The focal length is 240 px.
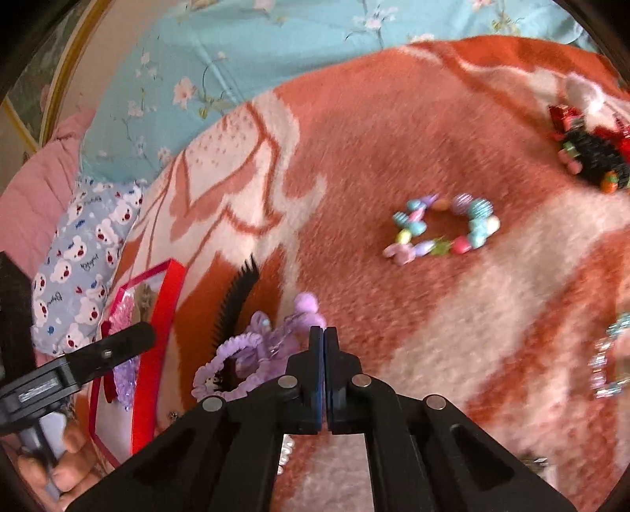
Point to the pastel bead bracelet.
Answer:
(445, 230)

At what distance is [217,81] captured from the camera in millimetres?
319

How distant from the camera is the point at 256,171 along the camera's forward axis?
0.32 metres

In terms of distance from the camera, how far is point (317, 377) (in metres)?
0.08

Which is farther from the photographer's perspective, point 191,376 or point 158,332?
point 158,332

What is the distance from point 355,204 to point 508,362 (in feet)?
0.53

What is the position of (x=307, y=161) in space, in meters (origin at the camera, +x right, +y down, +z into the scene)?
(-0.015, -0.129, 0.268)

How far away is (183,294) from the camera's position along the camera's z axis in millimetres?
265

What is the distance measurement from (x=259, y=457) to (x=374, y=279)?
4.68 inches

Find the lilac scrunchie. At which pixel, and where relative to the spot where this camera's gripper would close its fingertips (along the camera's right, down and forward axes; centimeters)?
[232,366], offset (-6.3, 3.2, 2.8)

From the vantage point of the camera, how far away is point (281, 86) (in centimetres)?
29.6

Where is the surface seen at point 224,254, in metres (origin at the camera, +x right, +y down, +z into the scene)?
(-0.112, -0.019, 0.270)

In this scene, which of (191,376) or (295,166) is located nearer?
(191,376)

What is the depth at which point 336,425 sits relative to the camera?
0.218 ft

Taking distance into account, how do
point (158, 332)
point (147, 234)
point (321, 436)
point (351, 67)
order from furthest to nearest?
point (147, 234) > point (351, 67) > point (158, 332) > point (321, 436)

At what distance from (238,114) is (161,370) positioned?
0.40 metres

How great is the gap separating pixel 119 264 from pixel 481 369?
2.408ft

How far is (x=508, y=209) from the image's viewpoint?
0.360ft

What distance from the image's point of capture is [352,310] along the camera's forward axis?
0.14 meters
